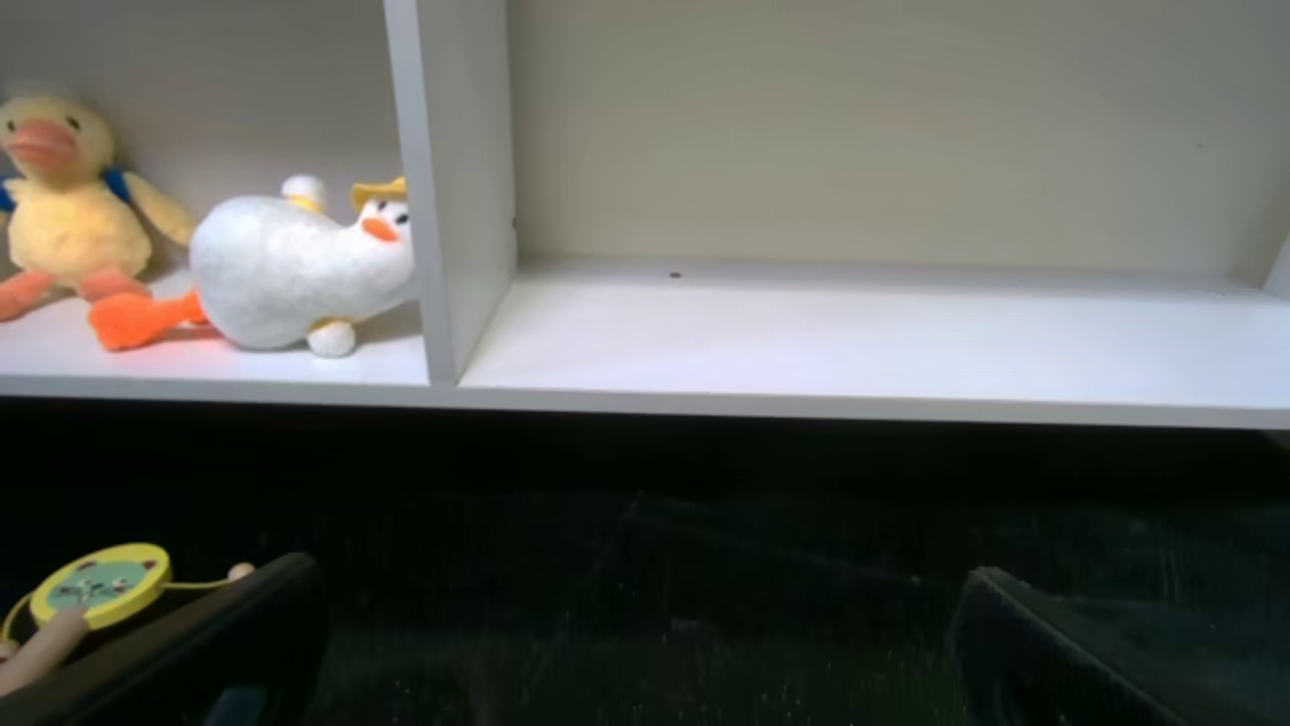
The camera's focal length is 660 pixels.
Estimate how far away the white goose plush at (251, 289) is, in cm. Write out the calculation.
True span: about 7.4 cm
Edge pixels: (251, 198), (251, 347)
Apparent span = 347 - 198 = 149 px
Distance from the camera = focal length * true span / apparent span = 660 * 7.4 / 149 = 32.8 cm
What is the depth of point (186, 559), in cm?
33.4
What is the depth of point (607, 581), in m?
0.326
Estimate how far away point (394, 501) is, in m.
0.378
